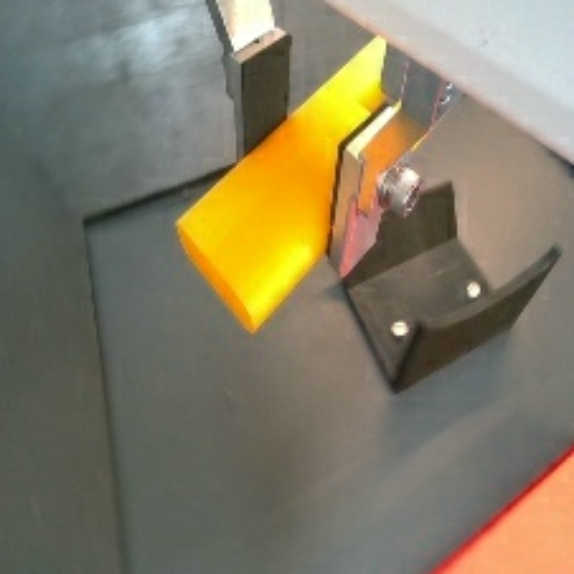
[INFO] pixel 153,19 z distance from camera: 37 centimetres.
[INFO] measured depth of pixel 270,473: 28 centimetres.
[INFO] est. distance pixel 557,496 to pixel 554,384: 11 centimetres.
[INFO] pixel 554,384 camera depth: 32 centimetres.
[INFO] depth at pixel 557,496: 23 centimetres.
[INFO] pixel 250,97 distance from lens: 14 centimetres.
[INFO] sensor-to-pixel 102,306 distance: 34 centimetres.
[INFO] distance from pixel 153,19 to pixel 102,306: 21 centimetres.
